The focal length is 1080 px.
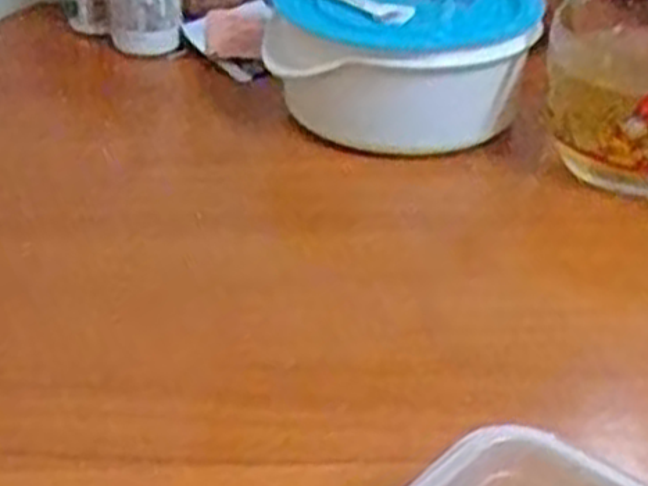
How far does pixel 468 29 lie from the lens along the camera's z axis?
0.603 m

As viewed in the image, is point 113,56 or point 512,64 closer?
point 512,64

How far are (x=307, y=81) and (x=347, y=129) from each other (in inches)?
1.45

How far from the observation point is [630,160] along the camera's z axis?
56.6 centimetres

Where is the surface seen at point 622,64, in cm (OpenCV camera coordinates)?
(16.5, -10.0, 61.1)

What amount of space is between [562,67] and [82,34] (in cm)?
36.2

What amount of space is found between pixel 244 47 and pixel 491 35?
8.42 inches

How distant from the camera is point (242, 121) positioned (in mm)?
678

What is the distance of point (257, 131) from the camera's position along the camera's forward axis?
2.178 ft

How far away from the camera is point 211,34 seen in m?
0.756

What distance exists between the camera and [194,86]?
71.3 centimetres

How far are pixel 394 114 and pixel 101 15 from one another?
0.272m

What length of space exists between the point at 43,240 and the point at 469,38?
25.7cm

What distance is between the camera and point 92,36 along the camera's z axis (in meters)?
0.775

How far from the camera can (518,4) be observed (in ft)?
2.013

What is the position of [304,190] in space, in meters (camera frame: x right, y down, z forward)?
(-0.011, -0.029, 0.592)

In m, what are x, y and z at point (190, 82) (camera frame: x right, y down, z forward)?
(-0.090, -0.108, 0.716)

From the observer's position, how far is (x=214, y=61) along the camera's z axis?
2.423ft

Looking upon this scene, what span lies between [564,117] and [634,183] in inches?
1.99
